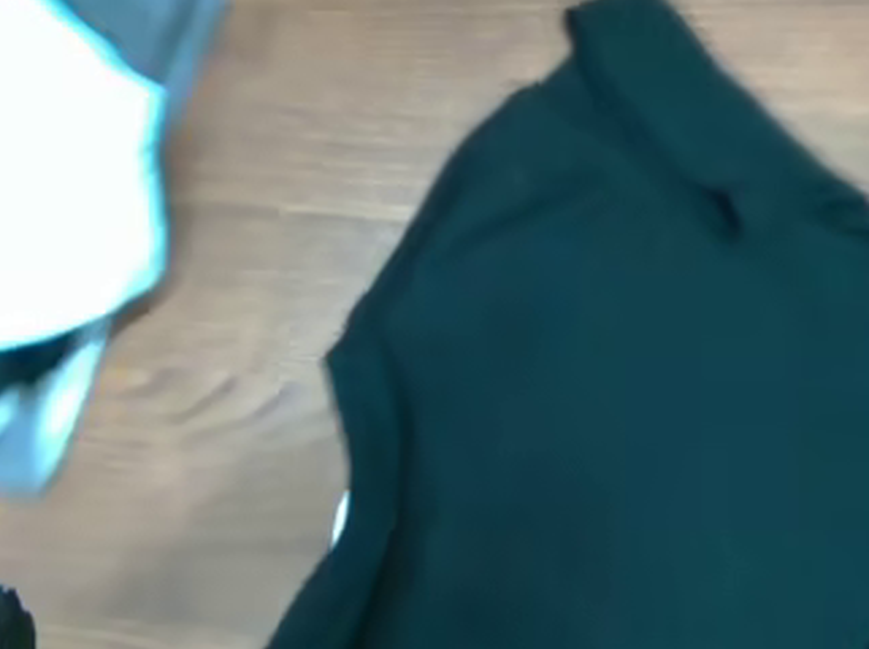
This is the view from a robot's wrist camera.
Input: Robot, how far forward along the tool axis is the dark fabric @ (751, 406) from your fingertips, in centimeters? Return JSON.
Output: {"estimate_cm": 31.0}
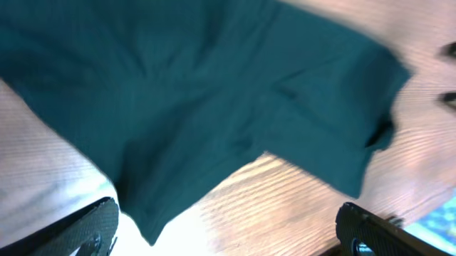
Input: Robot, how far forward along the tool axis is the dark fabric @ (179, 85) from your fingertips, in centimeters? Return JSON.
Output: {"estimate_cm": 13.6}
